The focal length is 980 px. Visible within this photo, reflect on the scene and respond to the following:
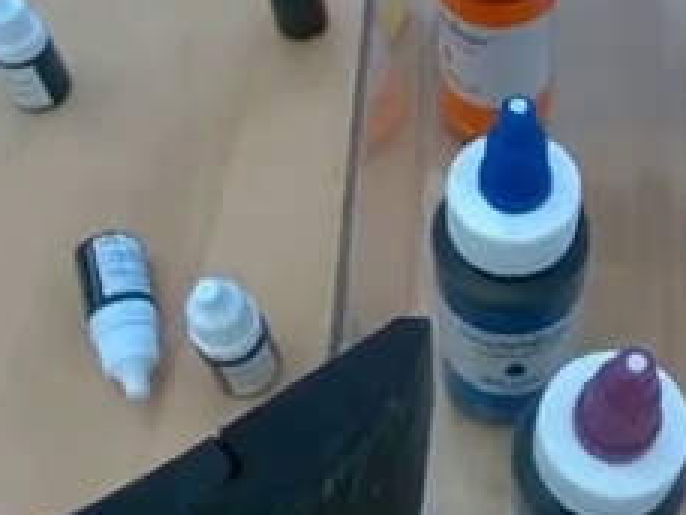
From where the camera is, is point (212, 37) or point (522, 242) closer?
point (522, 242)

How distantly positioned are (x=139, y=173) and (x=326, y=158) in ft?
0.195

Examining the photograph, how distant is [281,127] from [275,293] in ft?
0.202

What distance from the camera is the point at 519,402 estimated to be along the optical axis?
0.253 m

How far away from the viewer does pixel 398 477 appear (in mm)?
93

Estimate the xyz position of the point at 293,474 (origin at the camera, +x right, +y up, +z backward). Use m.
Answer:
(-0.003, -0.015, -0.072)

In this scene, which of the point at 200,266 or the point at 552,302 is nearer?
the point at 552,302

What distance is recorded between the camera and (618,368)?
0.149m

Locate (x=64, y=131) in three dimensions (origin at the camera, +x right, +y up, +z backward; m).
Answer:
(-0.090, 0.042, -0.339)

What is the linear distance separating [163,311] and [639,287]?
0.464 ft

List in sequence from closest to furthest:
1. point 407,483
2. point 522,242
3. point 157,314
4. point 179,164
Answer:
1. point 407,483
2. point 522,242
3. point 157,314
4. point 179,164

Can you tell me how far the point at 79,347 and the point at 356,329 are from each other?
0.079 meters

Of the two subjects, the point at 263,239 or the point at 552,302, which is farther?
the point at 263,239

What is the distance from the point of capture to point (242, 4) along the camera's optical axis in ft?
1.179

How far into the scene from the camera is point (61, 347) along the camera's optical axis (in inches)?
11.78

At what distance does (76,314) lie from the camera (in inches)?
11.98

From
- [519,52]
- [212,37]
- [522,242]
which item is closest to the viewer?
[522,242]

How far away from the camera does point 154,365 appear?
11.16 inches

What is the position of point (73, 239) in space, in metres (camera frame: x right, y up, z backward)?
(-0.080, 0.006, -0.318)

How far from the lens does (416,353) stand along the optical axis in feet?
0.316

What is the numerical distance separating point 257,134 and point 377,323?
81mm

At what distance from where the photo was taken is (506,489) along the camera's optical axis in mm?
263

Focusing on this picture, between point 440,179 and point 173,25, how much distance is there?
0.382 feet
